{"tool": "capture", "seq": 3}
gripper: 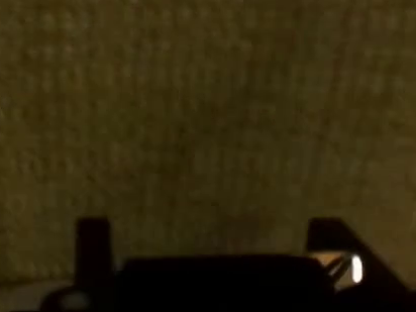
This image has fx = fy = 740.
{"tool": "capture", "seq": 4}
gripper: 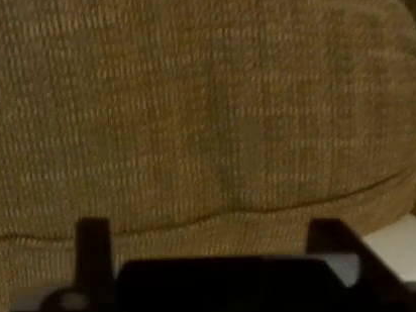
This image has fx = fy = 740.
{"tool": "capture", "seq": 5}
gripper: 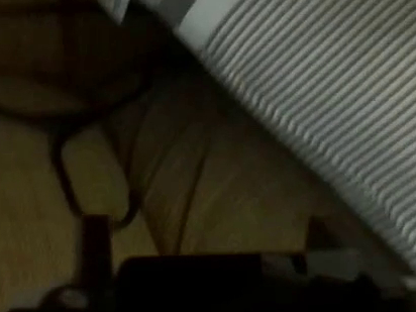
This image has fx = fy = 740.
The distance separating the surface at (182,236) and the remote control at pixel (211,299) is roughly 51cm.
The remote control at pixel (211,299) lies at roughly 14cm from the camera.
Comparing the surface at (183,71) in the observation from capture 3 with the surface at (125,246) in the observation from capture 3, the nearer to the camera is the surface at (183,71) in the observation from capture 3.
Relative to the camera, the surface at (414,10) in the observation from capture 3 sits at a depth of 16cm.
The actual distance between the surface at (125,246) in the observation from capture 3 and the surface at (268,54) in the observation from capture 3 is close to 6cm.
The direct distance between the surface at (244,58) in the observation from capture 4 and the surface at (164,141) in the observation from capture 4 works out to 7cm.
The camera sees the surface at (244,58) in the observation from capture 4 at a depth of 45cm.
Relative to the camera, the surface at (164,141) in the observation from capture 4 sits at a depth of 45cm.
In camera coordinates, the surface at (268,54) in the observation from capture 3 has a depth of 16cm.
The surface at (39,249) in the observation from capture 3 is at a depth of 19cm.
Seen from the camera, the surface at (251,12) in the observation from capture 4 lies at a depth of 45cm.
